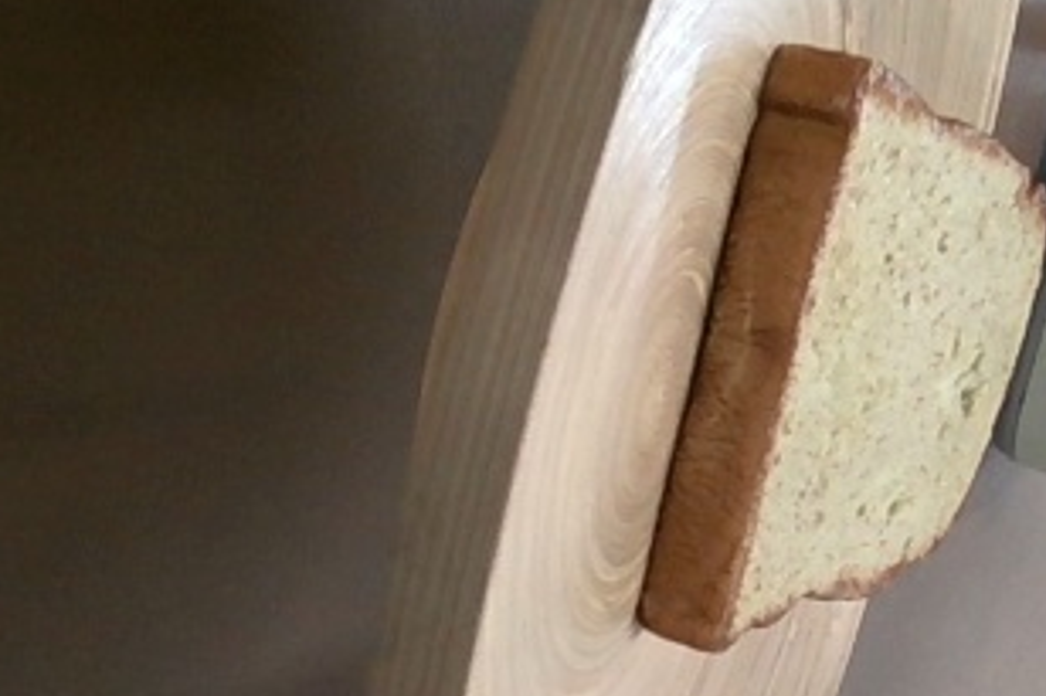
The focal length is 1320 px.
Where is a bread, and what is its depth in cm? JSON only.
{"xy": [884, 242], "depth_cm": 20.7}
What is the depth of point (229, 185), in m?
0.283
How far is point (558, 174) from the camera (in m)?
0.112
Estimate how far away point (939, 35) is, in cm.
25.0
